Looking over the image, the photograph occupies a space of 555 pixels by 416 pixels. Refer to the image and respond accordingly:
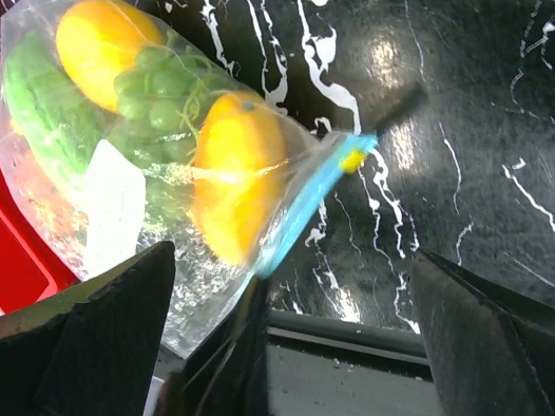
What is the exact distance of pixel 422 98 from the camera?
21.2 cm

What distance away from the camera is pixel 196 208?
23.7cm

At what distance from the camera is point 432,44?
19.7 centimetres

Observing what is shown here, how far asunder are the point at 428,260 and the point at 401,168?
0.398ft

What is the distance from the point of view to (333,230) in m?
0.289

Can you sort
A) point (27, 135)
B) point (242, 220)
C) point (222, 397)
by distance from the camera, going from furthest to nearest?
point (27, 135) > point (242, 220) > point (222, 397)

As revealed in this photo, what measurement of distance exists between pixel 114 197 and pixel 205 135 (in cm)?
7.2

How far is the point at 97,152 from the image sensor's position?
24.3 cm

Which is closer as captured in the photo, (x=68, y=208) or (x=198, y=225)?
(x=198, y=225)

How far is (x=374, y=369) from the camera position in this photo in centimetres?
33.1

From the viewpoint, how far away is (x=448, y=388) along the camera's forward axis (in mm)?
109

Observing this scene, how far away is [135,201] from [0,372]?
190mm

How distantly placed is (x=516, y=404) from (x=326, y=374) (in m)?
0.313

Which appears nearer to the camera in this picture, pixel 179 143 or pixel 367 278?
pixel 179 143

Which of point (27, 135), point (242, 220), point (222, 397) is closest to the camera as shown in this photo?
point (222, 397)

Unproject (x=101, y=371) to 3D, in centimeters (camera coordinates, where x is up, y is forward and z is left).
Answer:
(-3.7, 9.6, 4.0)

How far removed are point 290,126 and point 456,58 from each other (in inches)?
3.63

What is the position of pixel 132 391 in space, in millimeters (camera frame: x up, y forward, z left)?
(-50, 114, 39)

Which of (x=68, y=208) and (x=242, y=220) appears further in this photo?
(x=68, y=208)

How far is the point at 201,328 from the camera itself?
302 millimetres

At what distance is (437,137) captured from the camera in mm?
217

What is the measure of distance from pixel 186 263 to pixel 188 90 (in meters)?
0.107

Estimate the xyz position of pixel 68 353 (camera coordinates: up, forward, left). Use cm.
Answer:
(-2.8, 8.2, 4.1)
